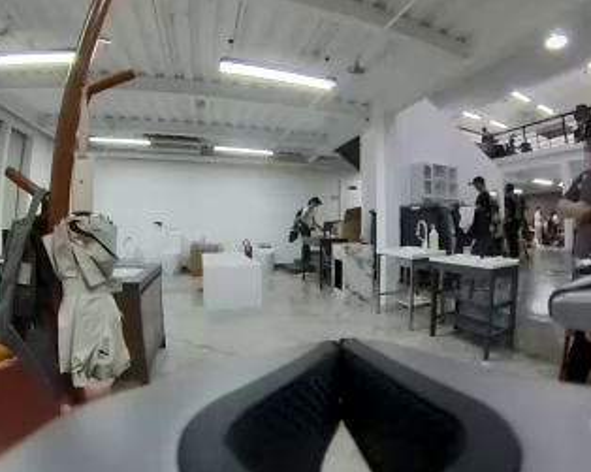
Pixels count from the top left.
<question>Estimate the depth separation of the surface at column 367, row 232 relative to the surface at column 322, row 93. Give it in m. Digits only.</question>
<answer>0.9</answer>
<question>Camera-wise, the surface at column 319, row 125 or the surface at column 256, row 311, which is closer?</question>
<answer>surface at column 256, row 311</answer>
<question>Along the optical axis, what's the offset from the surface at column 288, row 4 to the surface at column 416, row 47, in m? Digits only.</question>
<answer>0.6</answer>
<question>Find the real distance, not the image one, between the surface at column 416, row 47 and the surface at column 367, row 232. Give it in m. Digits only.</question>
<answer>2.7</answer>
